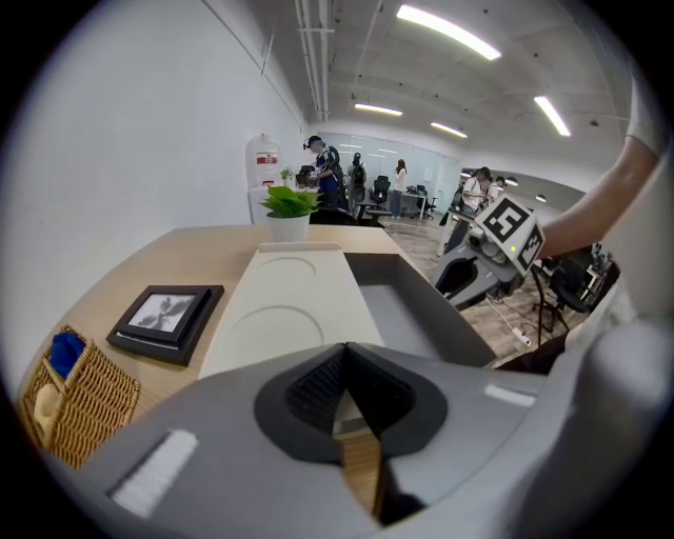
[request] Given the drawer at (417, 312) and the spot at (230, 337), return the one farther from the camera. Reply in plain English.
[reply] Between the drawer at (417, 312) and the spot at (230, 337), the one lying at greater depth is the drawer at (417, 312).
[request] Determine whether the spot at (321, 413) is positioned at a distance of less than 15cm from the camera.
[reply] yes
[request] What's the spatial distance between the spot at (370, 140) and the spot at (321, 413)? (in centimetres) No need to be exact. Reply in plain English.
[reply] The real-world distance between the spot at (370, 140) and the spot at (321, 413) is approximately 536cm.
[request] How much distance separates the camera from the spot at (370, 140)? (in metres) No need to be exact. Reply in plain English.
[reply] Measured from the camera, the spot at (370, 140) is 3.74m away.
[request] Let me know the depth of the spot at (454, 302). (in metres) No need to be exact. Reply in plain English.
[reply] Seen from the camera, the spot at (454, 302) lies at a depth of 0.19m.
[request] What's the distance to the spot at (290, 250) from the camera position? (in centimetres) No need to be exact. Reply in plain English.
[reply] The estimated depth of the spot at (290, 250) from the camera is 25cm.
